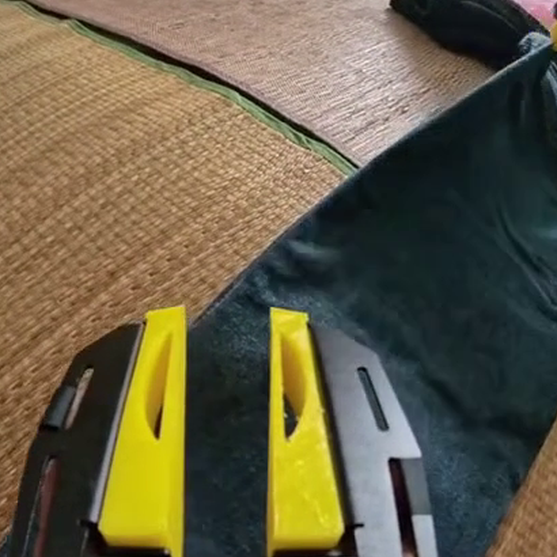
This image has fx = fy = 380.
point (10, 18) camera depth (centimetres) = 48
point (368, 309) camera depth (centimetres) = 25
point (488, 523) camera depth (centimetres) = 20
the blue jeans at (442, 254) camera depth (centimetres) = 30
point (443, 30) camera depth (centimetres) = 65
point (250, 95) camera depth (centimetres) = 40
